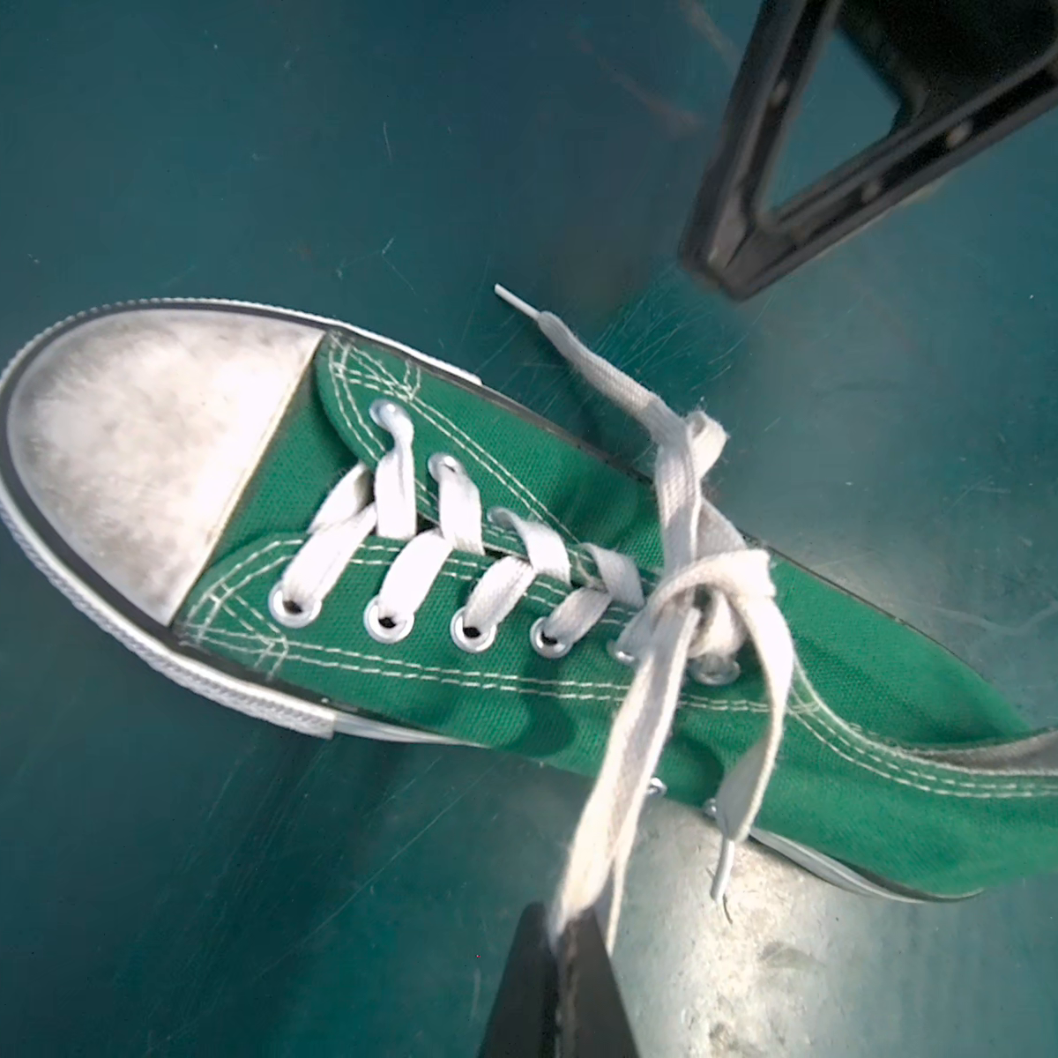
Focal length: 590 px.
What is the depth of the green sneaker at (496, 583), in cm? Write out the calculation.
Physical size ≈ 22.9 cm
Opposite edges: (81, 316), (974, 892)
Size in the image = √((974 − 81)² + (892 − 316)²) = 1063 px
Depth = focal length × physical size ÷ size in the image = 590 × 22.9 ÷ 1063 = 12.7 cm
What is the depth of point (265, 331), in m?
0.130
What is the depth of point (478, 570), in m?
0.125
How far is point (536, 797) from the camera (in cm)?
15.9
